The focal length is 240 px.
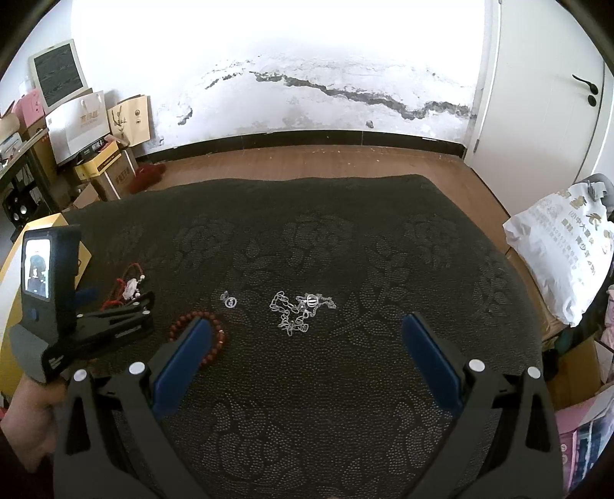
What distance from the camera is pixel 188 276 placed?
263mm

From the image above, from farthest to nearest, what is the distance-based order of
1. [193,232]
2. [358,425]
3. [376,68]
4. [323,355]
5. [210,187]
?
[376,68] > [210,187] > [193,232] > [323,355] > [358,425]

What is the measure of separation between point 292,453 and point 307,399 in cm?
5.3

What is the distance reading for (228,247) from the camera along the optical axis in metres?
0.291

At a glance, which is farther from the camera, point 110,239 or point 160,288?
point 110,239

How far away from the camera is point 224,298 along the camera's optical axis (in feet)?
0.799

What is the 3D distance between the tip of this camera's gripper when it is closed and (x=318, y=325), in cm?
10.2

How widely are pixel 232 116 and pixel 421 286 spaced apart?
148.6cm

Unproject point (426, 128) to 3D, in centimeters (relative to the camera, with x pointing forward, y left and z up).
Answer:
(129.7, -79.8, 84.0)

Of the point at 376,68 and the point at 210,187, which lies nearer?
the point at 210,187

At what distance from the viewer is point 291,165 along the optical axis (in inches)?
50.40

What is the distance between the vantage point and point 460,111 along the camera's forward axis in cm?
115.8

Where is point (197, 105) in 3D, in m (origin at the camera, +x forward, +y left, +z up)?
(1.169, 0.712, 0.935)

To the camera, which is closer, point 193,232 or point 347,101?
point 193,232

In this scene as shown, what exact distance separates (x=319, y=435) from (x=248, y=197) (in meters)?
0.333

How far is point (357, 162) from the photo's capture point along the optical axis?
128.9cm

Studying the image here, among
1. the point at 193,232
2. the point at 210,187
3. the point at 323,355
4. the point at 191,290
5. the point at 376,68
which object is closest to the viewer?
the point at 323,355

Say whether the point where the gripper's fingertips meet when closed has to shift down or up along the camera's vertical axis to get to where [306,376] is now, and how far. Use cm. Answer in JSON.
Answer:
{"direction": "down", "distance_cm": 7.6}

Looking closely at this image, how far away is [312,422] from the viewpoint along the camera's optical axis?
16.3 centimetres

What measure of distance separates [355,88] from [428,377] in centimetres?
150.1

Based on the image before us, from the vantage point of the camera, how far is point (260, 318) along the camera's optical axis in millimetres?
230

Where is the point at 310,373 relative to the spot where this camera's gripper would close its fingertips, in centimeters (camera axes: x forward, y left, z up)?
(6.4, 0.0, -7.4)

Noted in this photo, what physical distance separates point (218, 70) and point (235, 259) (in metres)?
1.384

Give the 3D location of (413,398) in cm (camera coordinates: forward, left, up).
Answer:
(16.9, -9.6, -13.4)

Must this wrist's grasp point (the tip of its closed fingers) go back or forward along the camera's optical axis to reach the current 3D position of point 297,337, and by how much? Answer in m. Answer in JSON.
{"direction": "forward", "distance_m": 0.087}

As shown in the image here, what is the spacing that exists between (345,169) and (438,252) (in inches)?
41.70

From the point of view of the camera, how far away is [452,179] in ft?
3.974
